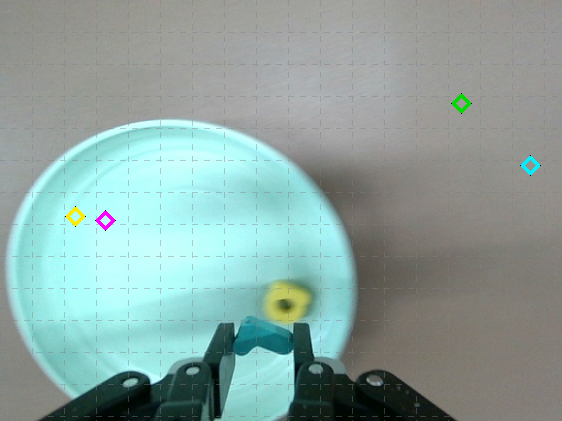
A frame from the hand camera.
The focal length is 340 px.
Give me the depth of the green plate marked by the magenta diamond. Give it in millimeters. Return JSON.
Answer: {"result_mm": 206}
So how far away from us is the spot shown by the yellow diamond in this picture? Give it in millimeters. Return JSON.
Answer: {"result_mm": 202}
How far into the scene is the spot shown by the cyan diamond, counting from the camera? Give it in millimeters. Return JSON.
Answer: {"result_mm": 202}
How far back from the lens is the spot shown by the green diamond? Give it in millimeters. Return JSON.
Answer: {"result_mm": 196}
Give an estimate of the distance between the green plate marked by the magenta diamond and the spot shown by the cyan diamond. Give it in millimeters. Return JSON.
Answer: {"result_mm": 259}
